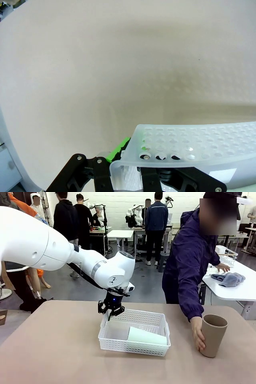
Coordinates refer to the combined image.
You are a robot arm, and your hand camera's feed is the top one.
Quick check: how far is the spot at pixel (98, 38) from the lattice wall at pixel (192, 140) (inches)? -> 6.3
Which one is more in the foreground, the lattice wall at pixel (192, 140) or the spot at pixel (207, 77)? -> lattice wall at pixel (192, 140)
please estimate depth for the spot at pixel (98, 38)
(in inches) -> 6.9
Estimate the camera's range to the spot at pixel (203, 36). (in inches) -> 5.4
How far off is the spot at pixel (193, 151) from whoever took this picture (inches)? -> 3.8
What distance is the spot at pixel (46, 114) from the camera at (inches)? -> 9.9
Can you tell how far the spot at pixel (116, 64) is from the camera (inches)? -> 7.1
